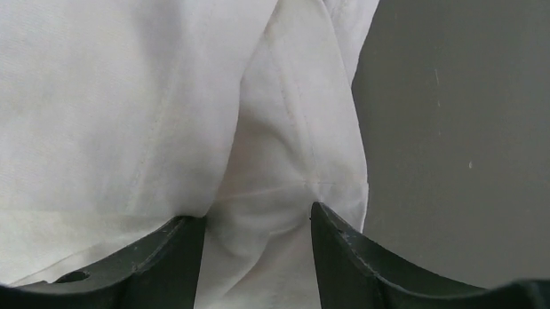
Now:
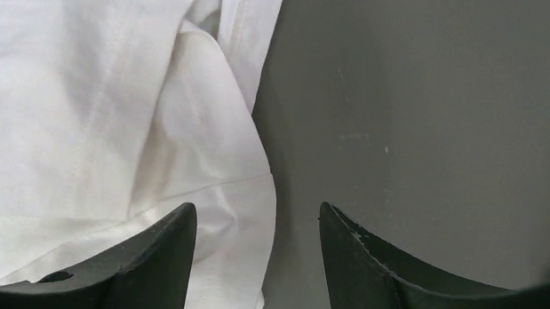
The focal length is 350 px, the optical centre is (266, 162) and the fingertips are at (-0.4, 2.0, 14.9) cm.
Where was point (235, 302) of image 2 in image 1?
out of view
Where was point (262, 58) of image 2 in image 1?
[362, 39]
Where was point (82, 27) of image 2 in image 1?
out of view
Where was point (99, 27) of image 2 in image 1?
out of view
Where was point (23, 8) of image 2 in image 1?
out of view
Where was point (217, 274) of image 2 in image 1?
[283, 291]
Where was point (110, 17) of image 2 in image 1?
out of view
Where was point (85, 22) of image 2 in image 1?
out of view
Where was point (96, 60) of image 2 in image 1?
[179, 8]
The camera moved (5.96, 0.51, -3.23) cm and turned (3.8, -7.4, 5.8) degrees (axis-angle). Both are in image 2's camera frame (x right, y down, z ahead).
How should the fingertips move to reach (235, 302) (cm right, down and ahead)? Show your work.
Match in image 1: out of view, so can't triangulate
Estimated depth ≈ 18.6 cm
Right of the camera = (x − centre x) × depth / focal length = (235 − 266) × 18.6 / 350 = -1.6 cm
Down from the camera = (y − centre y) × depth / focal length = (302 − 162) × 18.6 / 350 = 7.4 cm
From the fingertips = (right, down, depth) − fingertips = (-1.6, 7.4, 18.6) − (-0.4, 2.0, 14.9) = (-1.2, 5.4, 3.7) cm
Between the fingers? no
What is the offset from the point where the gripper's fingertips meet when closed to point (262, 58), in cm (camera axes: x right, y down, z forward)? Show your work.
Match in image 1: (362, 39)
Lens distortion: small
With the camera's turn undone = (362, 39) rotated by (-3.8, 7.4, -5.8) degrees = (398, 48)
Parallax in x = 398 − 262 = 136 px
Pixels from centre = 398 − 266 = 132 px
Depth = (focal length × move right − pixels from centre × move ahead) / parallax = (350 × 5.96 − 132 × (-3.23)) / 136 = (2086 − (-426.36)) / 136 = 2512.36 / 136 = 18.5 cm
Right of the camera = (x − centre x) × depth / focal length = (262 − 266) × 18.5 / 350 = -0.2 cm
Down from the camera = (y − centre y) × depth / focal length = (58 − 162) × 18.5 / 350 = -5.5 cm
From the fingertips = (right, down, depth) − fingertips = (-0.2, -5.5, 18.5) − (-0.4, 2.0, 14.9) = (0.2, -7.5, 3.6) cm
Between the fingers? no
